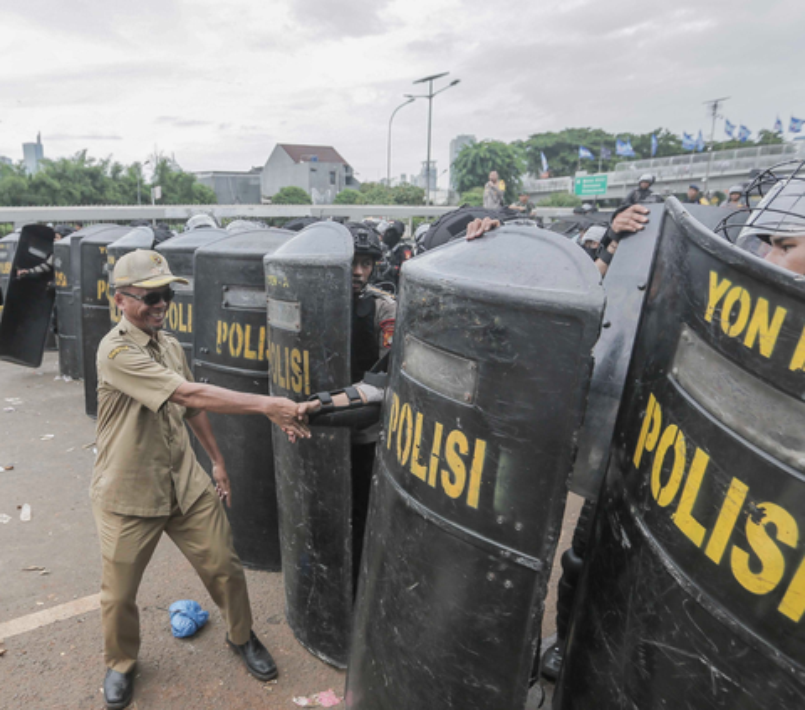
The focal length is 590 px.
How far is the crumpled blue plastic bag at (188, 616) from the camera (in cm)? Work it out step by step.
Edge pixels: (169, 619), (209, 619)
True size ≈ 20.8 cm
Size in pixels = 209 - 169 = 40 px
Depth = focal length × true size / size in pixels = 590 × 20.8 / 40 = 306.8 cm
